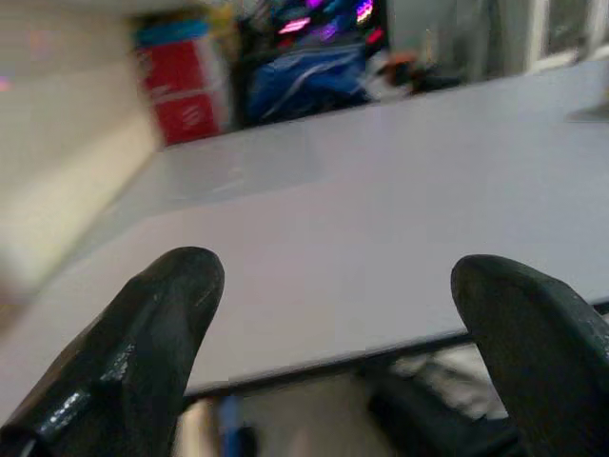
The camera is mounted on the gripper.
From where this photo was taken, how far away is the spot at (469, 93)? Along the camera's viewing axis, the spot at (469, 93) is 80.7 cm out.
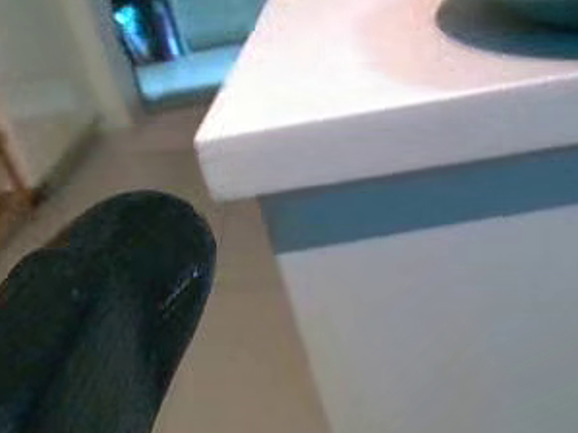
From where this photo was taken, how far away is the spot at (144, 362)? Along the camera's viewing axis, the spot at (144, 362) is 8.7 cm out.
